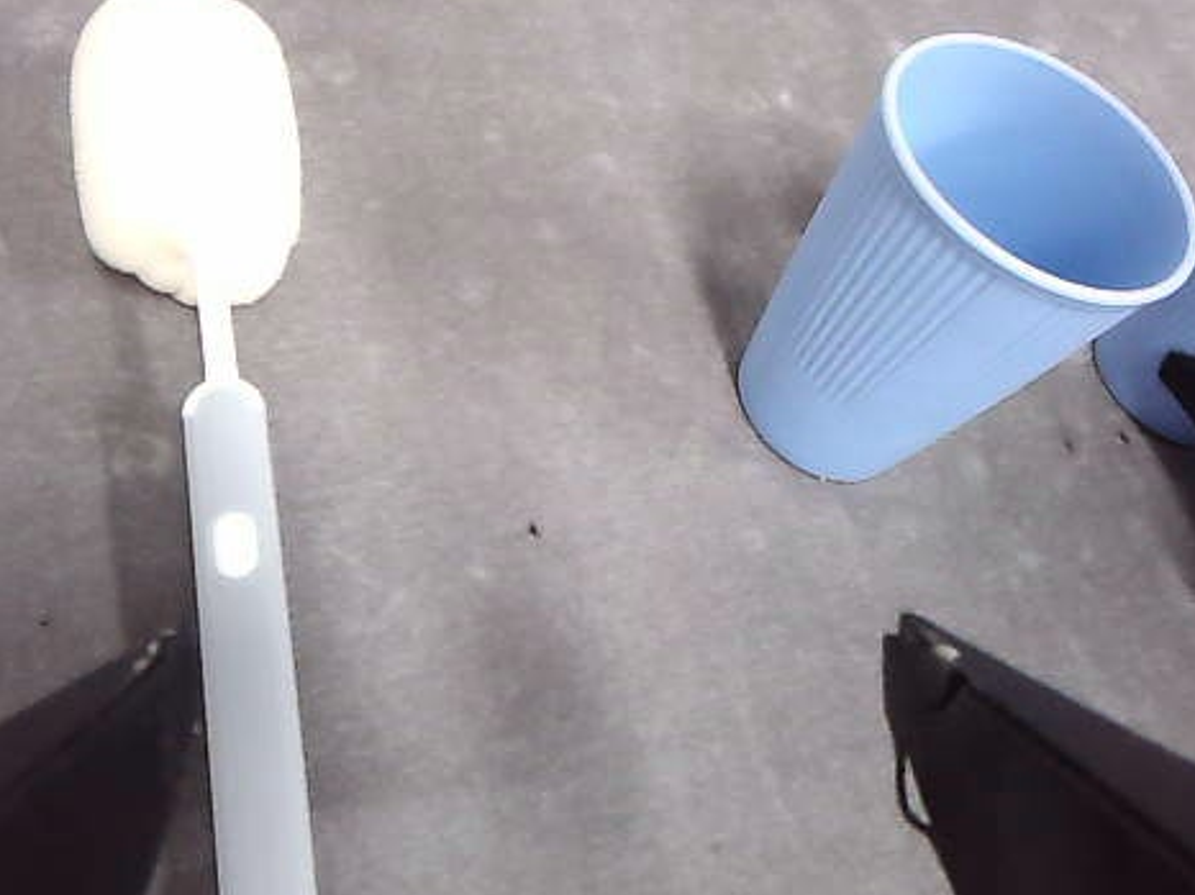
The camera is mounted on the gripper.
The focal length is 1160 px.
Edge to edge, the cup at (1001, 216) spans 6.5 cm.
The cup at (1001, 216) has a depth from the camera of 28.8 cm.
